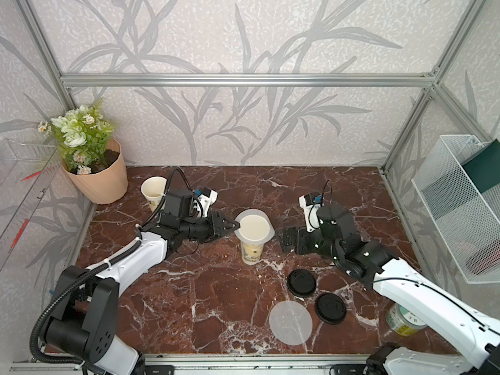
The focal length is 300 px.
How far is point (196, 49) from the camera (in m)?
0.91
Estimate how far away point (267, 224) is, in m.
0.85
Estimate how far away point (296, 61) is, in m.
0.94
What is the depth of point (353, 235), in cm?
60.6
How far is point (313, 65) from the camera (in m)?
0.95
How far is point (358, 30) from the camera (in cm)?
87.0
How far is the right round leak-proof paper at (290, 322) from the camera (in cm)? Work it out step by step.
True size ≈ 12.3 cm
Edges: (280, 342), (300, 302)
Size in pixels = sqrt((300 - 280)^2 + (342 - 302)^2) = 45 px
Depth = focal length * true size / size in pixels = 300 * 12.3 / 45 = 82.0 cm
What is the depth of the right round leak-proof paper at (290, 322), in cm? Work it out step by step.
True size ≈ 11.8 cm
Edges: (271, 313), (310, 332)
Size in pixels = sqrt((310 - 271)^2 + (332 - 313)^2) = 43 px
Depth = focal length * true size / size in pixels = 300 * 11.8 / 43 = 82.3 cm
